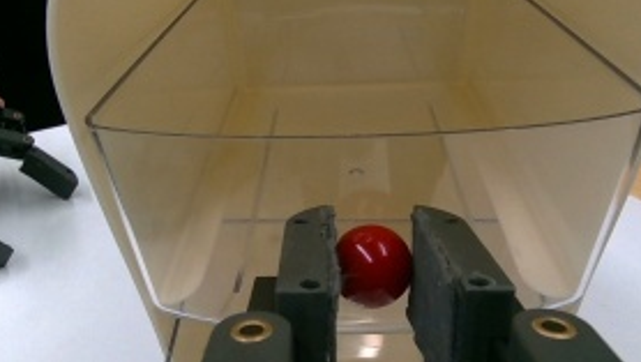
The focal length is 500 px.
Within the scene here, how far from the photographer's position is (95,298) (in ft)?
0.965

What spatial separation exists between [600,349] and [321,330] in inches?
1.46

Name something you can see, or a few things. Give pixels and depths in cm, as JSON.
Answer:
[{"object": "small red knob", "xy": [372, 266], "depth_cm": 9.5}]

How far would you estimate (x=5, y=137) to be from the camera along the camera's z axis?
35.9cm

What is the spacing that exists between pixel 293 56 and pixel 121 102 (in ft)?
0.547

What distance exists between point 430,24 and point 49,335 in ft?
0.896

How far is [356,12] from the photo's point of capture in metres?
0.288

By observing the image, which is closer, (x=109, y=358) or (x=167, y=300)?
(x=167, y=300)

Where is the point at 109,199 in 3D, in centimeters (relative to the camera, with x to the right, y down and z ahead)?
(-5.4, 0.5, 13.0)

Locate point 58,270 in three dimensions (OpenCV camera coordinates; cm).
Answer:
(-16.5, 5.7, 31.5)

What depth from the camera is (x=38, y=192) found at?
39.2 cm

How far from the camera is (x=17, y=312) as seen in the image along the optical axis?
0.287 m

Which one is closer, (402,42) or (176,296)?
(176,296)

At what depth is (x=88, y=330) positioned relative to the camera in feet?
0.895

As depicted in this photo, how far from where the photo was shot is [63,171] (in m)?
0.374

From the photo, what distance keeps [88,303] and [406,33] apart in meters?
0.242

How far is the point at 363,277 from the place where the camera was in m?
0.095

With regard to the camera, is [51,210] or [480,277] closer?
[480,277]
